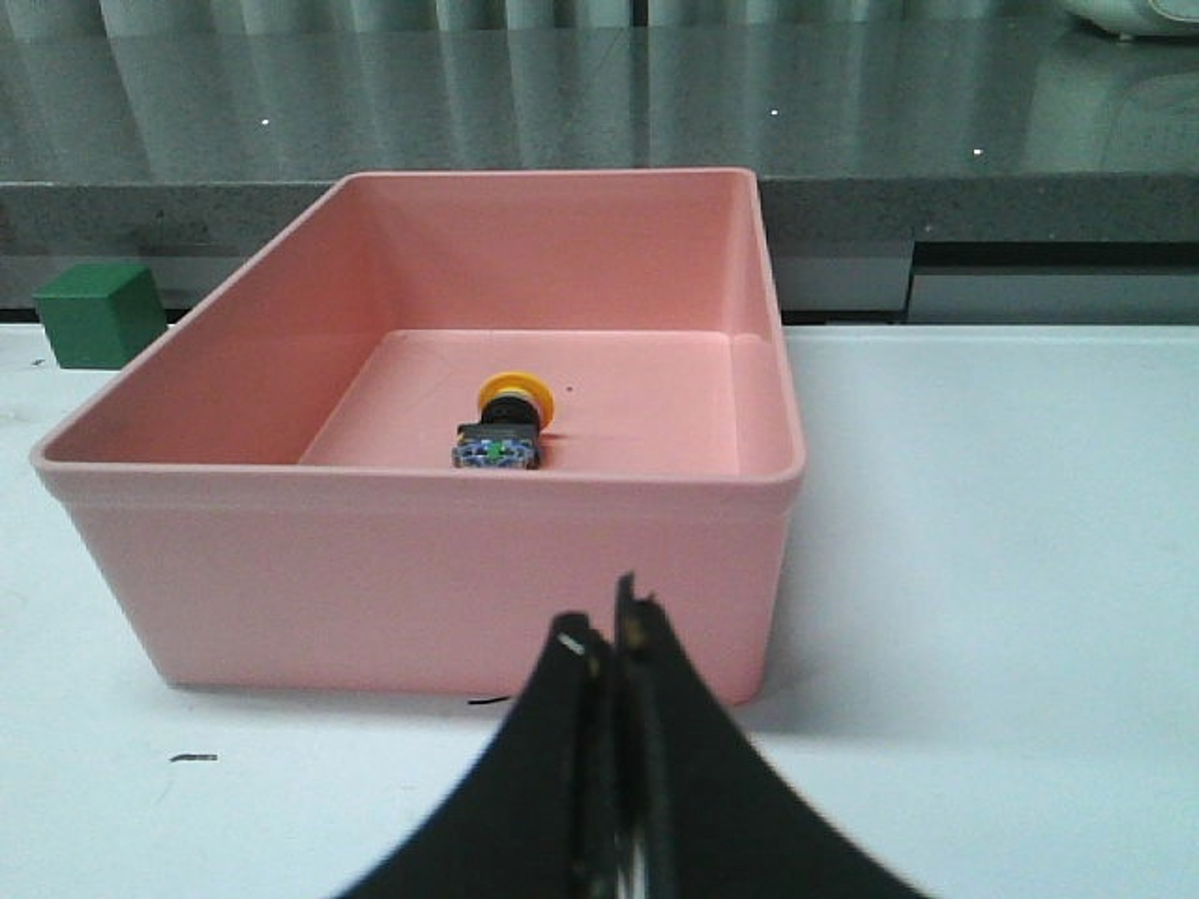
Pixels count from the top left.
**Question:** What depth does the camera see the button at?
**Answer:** 43.5 cm

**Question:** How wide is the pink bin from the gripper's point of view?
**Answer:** 24.3 cm

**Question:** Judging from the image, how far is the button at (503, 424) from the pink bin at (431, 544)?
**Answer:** 14.7 cm

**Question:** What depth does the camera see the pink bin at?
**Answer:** 29.3 cm

